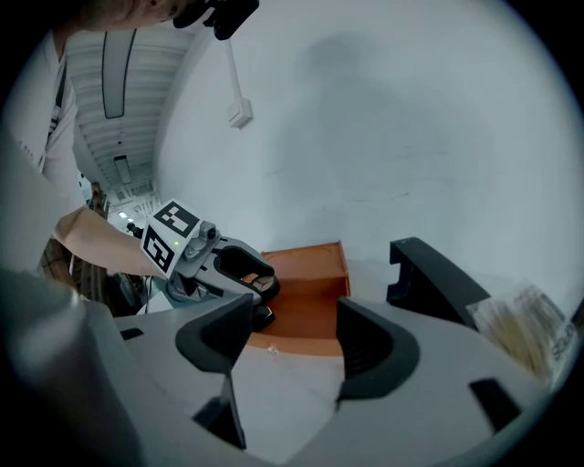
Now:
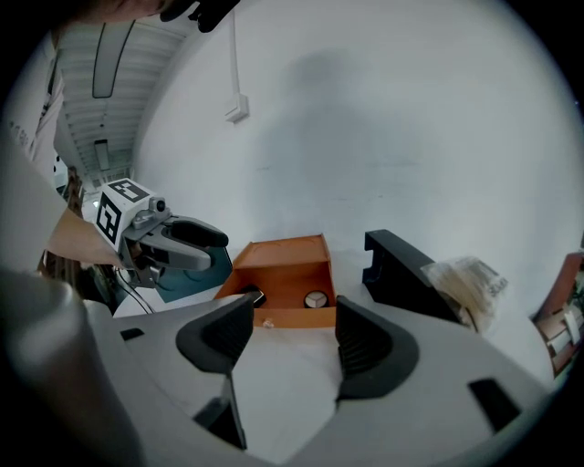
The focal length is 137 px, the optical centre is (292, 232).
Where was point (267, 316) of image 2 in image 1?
[273, 342]
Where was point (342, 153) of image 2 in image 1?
[358, 149]
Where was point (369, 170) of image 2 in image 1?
[390, 166]
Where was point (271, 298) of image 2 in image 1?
[280, 319]
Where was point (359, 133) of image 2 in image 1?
[376, 124]
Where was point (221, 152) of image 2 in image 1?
[231, 159]
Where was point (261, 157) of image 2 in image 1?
[270, 161]
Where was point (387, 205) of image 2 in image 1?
[414, 207]
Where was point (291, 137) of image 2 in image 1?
[299, 136]
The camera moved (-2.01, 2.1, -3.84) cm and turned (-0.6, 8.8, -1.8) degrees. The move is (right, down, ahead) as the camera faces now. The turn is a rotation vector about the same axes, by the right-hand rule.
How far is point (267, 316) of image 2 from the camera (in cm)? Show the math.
Match in image 1: (273, 342)
Lens distortion: too large to triangulate
Estimated depth: about 21.1 cm
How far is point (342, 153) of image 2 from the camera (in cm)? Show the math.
Match in image 1: (358, 149)
Lens distortion: too large to triangulate
Estimated depth: about 33.2 cm
